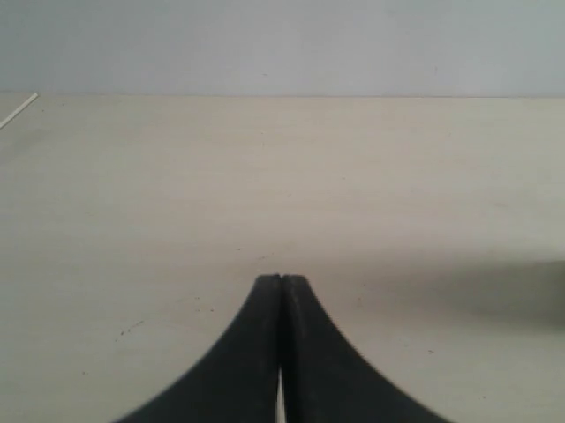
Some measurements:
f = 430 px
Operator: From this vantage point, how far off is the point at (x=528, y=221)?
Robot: Approximately 42.0 cm
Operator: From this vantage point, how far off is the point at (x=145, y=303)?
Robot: Approximately 33.6 cm
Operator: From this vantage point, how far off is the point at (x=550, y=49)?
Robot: Approximately 62.1 cm
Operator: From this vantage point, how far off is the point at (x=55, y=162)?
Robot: Approximately 50.3 cm
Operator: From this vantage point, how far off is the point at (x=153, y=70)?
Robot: Approximately 63.9 cm
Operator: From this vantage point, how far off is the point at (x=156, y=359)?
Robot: Approximately 29.7 cm
